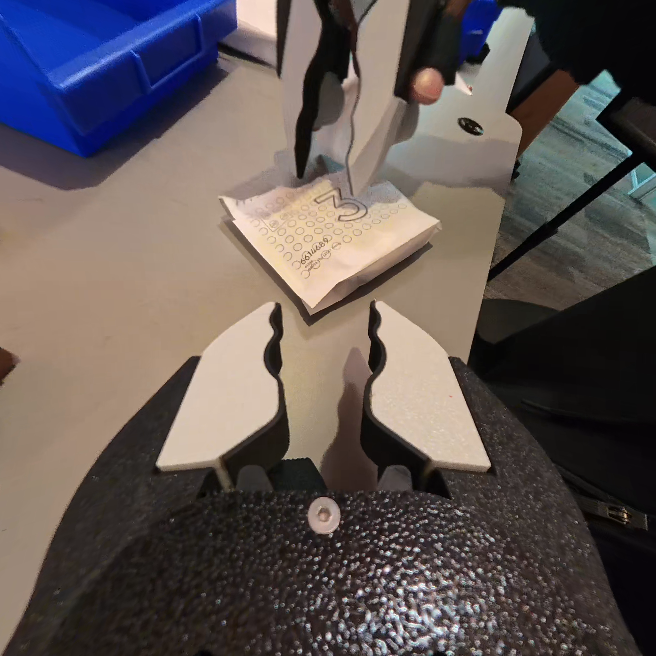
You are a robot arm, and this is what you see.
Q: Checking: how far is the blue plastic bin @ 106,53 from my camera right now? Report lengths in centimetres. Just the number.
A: 16.7
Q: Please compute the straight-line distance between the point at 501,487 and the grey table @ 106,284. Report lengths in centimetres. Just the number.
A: 20.4
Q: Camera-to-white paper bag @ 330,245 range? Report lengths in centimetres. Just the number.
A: 17.8
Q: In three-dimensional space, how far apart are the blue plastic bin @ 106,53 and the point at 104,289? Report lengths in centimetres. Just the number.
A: 14.5
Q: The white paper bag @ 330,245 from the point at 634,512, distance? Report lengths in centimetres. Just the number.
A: 21.6
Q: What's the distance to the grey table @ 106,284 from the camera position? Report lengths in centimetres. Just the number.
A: 16.1
